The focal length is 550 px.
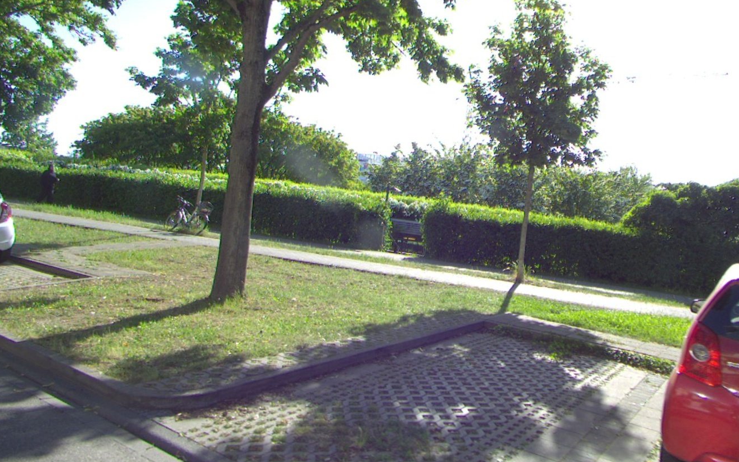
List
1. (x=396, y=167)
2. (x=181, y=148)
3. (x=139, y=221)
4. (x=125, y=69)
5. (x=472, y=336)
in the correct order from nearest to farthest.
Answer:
(x=472, y=336)
(x=125, y=69)
(x=139, y=221)
(x=396, y=167)
(x=181, y=148)

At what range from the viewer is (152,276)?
32.8 feet

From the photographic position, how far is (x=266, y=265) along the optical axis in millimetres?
12082

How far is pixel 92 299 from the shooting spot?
763 centimetres

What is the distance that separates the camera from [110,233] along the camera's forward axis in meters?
15.1

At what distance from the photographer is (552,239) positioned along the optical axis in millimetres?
16016

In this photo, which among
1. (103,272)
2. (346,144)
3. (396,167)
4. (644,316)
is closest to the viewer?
(644,316)

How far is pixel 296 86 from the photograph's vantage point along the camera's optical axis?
8.25 metres

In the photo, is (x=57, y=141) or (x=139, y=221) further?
(x=57, y=141)

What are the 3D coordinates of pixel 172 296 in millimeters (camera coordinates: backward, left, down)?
(-8203, 2730, 892)

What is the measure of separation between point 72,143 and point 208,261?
133 feet

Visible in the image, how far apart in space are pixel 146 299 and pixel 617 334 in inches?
259

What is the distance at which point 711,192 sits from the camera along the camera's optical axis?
1498cm

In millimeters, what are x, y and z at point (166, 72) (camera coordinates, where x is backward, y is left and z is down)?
(-17090, 5817, -4414)

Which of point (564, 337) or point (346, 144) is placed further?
point (346, 144)

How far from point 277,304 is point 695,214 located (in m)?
12.7

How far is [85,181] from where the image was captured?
2529cm

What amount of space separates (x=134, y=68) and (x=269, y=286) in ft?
32.3

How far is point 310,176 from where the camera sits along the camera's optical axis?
39833 mm

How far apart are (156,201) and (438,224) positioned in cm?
1204

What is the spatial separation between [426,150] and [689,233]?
23591 mm

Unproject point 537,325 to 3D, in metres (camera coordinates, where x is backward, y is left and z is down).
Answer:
(-7.83, -2.45, 1.33)

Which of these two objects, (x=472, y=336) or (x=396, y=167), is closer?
(x=472, y=336)
